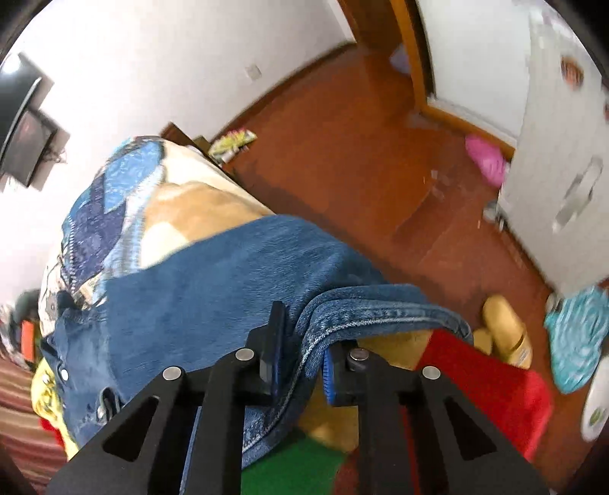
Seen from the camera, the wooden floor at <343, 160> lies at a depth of 882 mm.
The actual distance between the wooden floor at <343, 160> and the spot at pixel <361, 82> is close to 681 mm.
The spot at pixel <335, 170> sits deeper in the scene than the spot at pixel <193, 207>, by 628 mm.
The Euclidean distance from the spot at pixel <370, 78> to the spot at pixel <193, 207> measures 1381 mm.
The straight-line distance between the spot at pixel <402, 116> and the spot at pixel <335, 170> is 423 mm.
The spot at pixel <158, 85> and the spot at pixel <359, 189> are 1249 mm apart.
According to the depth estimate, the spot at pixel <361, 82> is 1073 mm from the camera.
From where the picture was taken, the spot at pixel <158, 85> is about 906 mm away.
